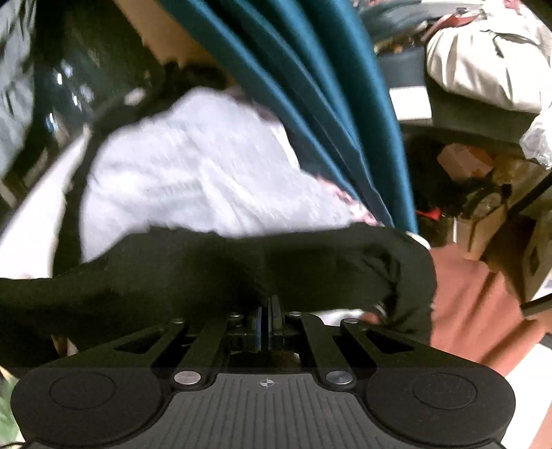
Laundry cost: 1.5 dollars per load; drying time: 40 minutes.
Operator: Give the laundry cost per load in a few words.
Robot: 1.5 dollars per load
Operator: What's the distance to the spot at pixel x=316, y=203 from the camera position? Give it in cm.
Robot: around 27.4 cm
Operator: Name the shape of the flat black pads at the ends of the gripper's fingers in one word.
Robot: Round
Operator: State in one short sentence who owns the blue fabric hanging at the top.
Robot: The photo can't show who owns the blue fabric.
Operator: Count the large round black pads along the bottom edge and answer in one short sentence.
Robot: There are two large round black pads.
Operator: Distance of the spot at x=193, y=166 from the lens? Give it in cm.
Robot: around 26.7 cm
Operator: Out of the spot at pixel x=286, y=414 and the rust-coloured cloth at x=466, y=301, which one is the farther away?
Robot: the rust-coloured cloth at x=466, y=301
